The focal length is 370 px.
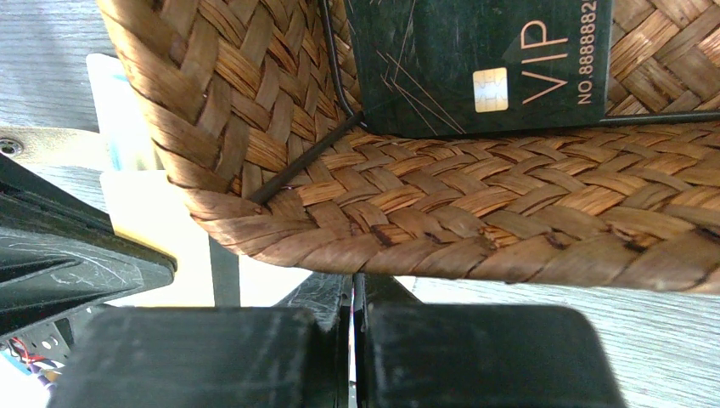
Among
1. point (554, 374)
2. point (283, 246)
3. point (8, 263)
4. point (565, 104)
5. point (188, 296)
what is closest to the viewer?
point (554, 374)

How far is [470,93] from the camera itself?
100 millimetres

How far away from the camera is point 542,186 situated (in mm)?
71

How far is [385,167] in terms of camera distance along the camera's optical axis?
0.091 m

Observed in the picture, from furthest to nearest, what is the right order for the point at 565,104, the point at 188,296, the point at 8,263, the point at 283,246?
the point at 188,296 → the point at 8,263 → the point at 565,104 → the point at 283,246

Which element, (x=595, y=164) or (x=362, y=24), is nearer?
(x=595, y=164)

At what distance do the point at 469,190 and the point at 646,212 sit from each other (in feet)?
0.096

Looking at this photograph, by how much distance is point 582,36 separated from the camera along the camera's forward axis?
0.084 metres

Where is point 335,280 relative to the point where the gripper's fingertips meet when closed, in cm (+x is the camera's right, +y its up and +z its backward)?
(-0.4, -0.3, 5.1)

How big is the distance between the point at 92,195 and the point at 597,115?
24.1cm

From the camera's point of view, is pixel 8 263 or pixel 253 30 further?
pixel 8 263

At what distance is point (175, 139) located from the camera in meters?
0.061

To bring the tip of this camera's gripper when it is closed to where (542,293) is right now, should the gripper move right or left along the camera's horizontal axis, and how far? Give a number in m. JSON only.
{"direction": "right", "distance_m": 0.072}

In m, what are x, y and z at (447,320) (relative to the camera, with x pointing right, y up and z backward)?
(0.008, -0.011, -0.034)

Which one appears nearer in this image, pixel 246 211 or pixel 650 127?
pixel 246 211

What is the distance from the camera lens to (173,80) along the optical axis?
60 mm

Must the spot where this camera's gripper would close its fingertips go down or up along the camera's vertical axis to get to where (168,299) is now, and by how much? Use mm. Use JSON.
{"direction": "down", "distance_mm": 27}

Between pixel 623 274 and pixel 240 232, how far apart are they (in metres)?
0.057

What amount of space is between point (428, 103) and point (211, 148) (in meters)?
0.063

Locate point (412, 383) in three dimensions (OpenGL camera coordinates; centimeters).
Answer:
(0.4, -1.5, -3.1)

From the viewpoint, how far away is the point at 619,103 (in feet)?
0.333

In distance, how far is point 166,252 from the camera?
156mm

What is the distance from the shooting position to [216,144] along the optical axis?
7.0 cm

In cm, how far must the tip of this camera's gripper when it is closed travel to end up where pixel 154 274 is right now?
8.6

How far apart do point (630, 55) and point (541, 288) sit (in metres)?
0.083

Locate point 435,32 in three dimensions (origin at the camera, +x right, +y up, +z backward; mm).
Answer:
(20, 46, -97)

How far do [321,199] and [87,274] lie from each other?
122 millimetres
